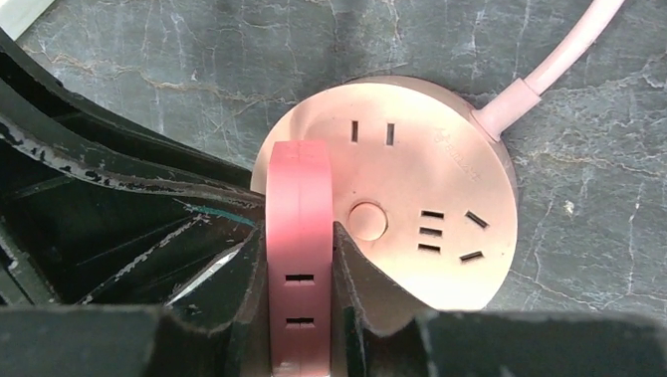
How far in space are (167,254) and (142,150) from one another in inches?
1.43

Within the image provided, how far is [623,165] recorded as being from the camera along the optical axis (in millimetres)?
153

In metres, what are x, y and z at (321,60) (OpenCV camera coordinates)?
(-0.005, -0.054, 0.178)

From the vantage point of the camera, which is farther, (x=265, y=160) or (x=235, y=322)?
(x=265, y=160)

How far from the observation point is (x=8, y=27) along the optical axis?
215 millimetres

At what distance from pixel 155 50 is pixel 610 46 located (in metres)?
0.189

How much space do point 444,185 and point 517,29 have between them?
61mm

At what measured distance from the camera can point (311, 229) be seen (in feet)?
0.371

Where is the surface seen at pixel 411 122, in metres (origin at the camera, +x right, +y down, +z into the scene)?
(0.025, -0.021, 0.141)

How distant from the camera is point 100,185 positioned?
0.345ft

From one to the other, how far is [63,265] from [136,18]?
0.453 ft

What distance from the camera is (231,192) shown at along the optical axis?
14.9cm

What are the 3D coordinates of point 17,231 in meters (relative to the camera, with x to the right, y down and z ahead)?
(-0.074, 0.010, 0.095)

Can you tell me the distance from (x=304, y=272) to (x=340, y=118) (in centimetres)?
5.9

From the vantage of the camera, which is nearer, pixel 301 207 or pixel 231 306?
pixel 231 306

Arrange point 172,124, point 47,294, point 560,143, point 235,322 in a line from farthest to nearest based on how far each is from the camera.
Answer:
point 172,124, point 560,143, point 47,294, point 235,322

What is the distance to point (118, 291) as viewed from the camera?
126 mm

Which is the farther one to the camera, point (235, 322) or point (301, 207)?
point (301, 207)

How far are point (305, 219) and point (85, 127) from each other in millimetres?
77

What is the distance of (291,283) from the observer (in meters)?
0.115

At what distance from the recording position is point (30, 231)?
0.335 feet

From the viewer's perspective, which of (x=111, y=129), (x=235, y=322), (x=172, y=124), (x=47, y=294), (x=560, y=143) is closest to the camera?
(x=235, y=322)

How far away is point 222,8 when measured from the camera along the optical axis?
186 millimetres
